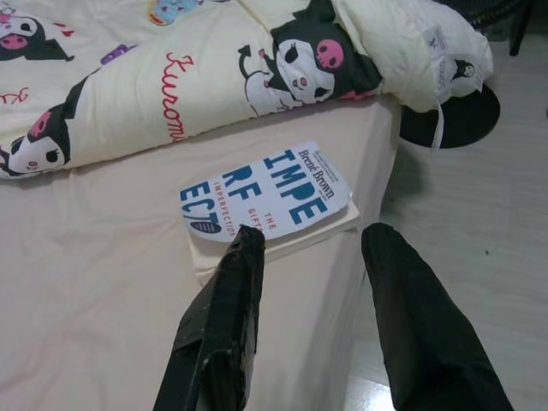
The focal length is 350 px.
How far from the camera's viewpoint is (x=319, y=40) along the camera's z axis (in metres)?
0.485

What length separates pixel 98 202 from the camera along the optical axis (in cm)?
51.2

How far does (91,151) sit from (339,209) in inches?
14.95

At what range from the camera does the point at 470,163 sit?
0.981 meters

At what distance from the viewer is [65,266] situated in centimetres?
45.8

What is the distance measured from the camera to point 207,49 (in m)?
0.500

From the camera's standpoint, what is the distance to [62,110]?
48.4 cm

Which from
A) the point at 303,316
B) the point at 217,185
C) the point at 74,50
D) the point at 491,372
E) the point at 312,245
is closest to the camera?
the point at 491,372

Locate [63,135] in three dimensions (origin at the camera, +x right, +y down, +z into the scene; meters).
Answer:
(-0.303, -0.099, 0.494)

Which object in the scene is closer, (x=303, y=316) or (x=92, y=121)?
(x=303, y=316)

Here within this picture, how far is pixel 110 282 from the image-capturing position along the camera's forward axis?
0.433 meters

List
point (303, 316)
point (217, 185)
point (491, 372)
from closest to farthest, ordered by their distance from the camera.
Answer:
1. point (491, 372)
2. point (303, 316)
3. point (217, 185)

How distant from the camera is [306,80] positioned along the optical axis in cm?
49.1

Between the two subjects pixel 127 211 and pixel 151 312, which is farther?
pixel 127 211

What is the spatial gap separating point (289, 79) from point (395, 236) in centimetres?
43.5

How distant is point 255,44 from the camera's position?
19.30 inches

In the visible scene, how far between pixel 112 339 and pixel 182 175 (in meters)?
0.232

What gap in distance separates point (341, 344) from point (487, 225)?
0.641 m

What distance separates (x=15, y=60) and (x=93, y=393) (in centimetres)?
64.1

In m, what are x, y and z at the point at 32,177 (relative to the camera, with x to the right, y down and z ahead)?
(-0.397, -0.046, 0.566)

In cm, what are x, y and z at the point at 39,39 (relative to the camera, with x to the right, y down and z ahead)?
(-47.7, -33.2, 69.9)

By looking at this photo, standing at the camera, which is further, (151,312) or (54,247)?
(54,247)

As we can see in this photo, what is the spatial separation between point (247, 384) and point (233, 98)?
466mm
